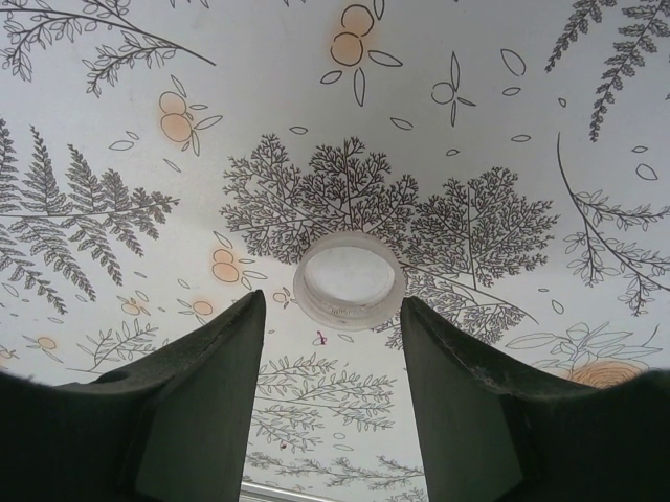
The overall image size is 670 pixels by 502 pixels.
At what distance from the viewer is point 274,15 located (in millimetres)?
116

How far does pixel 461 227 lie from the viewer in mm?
149

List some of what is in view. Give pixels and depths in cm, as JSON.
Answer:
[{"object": "white cap", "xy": [349, 280], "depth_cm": 16.5}]

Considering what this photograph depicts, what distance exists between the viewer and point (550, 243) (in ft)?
0.492

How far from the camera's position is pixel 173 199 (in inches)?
5.97

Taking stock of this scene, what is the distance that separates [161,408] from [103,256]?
13.1cm

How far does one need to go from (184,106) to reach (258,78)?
0.026 metres

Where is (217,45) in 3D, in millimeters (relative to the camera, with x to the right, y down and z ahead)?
(-36, -61, 122)

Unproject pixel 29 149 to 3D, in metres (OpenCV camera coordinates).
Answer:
(-0.109, -0.036, 0.145)

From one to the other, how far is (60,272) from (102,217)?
0.131 ft

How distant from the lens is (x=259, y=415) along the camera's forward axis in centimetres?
22.0

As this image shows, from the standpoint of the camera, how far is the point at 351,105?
12.9 centimetres

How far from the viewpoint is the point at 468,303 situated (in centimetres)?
16.8

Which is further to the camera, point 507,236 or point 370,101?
point 507,236

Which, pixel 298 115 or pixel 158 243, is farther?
pixel 158 243

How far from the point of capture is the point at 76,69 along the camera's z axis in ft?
0.422

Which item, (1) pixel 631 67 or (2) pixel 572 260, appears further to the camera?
(2) pixel 572 260

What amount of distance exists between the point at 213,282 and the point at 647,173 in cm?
16.3
